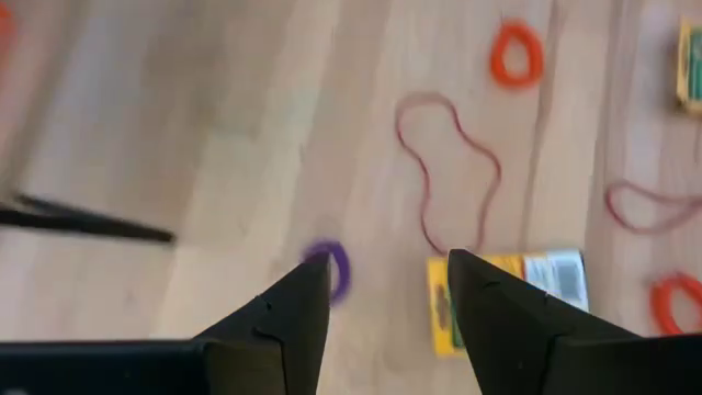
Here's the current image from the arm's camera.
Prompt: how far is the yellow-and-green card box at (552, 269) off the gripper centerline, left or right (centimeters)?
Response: 13.8 cm right.

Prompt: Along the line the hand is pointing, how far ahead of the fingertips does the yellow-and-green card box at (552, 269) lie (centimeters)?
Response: Estimated 13.5 cm.

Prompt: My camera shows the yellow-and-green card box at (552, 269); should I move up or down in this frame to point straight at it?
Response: Down, in the camera frame.

